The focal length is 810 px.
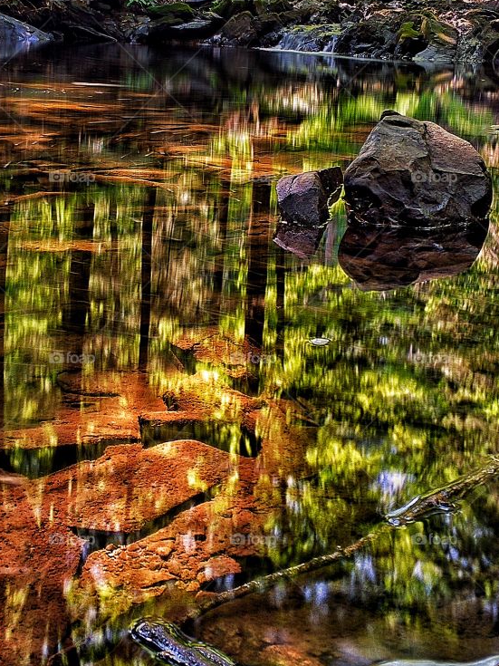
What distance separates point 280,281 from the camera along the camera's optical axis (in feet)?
14.2

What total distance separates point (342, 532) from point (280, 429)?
612mm

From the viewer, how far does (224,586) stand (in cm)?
204

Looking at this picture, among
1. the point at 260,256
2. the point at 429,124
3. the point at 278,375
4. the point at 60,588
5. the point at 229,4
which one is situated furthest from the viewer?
the point at 229,4

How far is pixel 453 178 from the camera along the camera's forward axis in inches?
229

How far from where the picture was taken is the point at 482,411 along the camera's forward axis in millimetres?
2997

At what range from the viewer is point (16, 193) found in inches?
220

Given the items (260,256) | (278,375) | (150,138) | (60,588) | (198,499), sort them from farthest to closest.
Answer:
1. (150,138)
2. (260,256)
3. (278,375)
4. (198,499)
5. (60,588)

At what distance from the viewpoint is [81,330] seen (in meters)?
3.47

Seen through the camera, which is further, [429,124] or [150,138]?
[150,138]

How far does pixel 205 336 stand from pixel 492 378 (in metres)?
1.20

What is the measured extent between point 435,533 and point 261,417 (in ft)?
2.68

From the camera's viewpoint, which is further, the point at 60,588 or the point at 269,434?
the point at 269,434

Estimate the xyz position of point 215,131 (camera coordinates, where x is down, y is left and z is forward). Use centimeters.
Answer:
(-215, 36, 863)

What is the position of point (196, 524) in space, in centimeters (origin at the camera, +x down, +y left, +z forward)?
(53, 15, 229)

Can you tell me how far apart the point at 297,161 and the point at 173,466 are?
521 centimetres

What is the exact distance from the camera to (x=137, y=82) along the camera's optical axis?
12054 mm

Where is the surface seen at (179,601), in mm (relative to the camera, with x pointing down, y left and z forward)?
(644, 168, 1980)

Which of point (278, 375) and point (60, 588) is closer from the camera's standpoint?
point (60, 588)

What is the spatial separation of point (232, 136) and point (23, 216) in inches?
152

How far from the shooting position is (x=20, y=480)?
2.41 m

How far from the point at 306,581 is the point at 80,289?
225 cm

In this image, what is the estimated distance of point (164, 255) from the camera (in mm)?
4523
